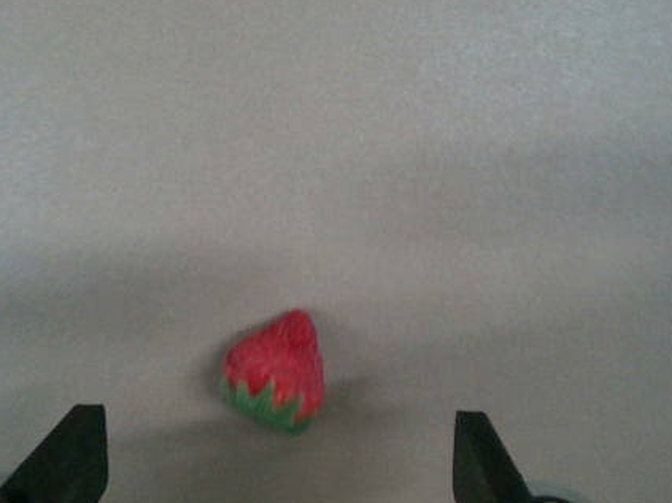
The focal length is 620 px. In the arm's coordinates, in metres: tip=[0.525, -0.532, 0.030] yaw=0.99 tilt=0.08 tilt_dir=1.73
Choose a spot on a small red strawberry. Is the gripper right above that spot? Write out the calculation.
Small red strawberry: pixel (274, 381)
Going straight down, the gripper lands at: (281, 424)
Gap right in the picture ≈ -0.002 m
Gap up in the picture ≈ 0.013 m
Picture right, in the arm's axes = (cos(yaw), sin(yaw)) = (cos(0.99), sin(0.99)) = (0.549, 0.836)
Picture up, in the arm's axes = (-sin(yaw), cos(yaw)) = (-0.836, 0.549)
Move = gap right × picture right + gap up × picture up = -0.002 × (0.549, 0.836) + 0.013 × (-0.836, 0.549) = (-0.012, 0.005) m
Target = tip + move = (0.525, -0.532) + (-0.012, 0.005) = (0.513, -0.527) m
Distance to move = √((-0.012)² + 0.005²) = 0.013 m
Lined up (within 0.02 m)? 0.013 < 0.02, so yes
